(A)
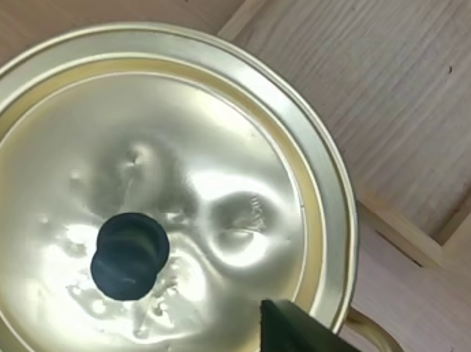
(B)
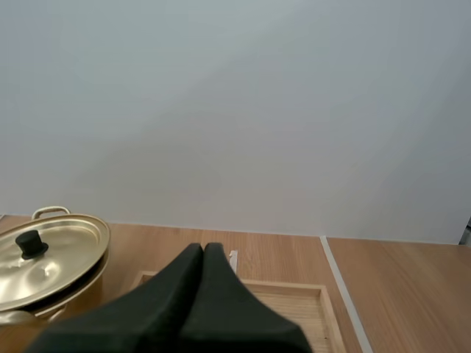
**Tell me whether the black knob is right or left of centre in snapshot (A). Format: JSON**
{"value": "left"}

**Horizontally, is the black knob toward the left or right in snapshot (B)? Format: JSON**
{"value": "left"}

